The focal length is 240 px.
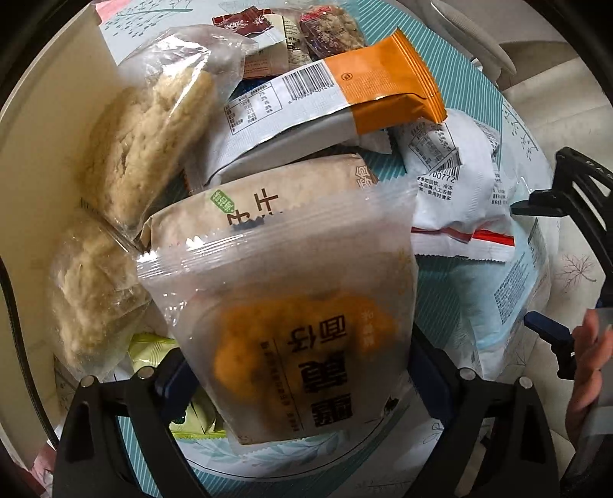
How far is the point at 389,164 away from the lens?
0.366ft

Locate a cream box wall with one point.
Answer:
(46, 153)

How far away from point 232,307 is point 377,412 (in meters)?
0.081

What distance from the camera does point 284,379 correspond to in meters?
0.071

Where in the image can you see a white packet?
(456, 176)

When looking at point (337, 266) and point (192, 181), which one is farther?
point (192, 181)

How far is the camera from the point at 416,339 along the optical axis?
0.280ft

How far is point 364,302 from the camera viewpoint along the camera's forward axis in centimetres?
7.0

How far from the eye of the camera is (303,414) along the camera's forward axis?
77 millimetres

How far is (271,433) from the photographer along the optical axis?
0.078 meters

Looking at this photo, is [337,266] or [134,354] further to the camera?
[134,354]

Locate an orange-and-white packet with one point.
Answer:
[330,104]

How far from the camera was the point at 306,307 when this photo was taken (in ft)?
0.220

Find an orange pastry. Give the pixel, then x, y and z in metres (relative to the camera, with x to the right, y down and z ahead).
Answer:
(291, 330), at (-0.004, 0.021, 0.068)

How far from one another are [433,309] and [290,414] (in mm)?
99

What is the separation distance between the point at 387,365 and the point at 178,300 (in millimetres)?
76

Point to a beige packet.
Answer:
(245, 207)

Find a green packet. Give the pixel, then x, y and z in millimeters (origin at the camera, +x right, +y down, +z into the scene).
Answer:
(153, 349), at (-76, 45, 95)

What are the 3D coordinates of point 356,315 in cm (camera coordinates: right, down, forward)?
(1.6, 1.7, 7.1)

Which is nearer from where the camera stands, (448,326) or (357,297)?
(357,297)

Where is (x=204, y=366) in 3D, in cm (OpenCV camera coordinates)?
(-3.3, 3.5, 6.7)

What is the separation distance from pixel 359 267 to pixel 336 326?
0.063ft

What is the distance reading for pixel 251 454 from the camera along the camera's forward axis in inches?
4.19
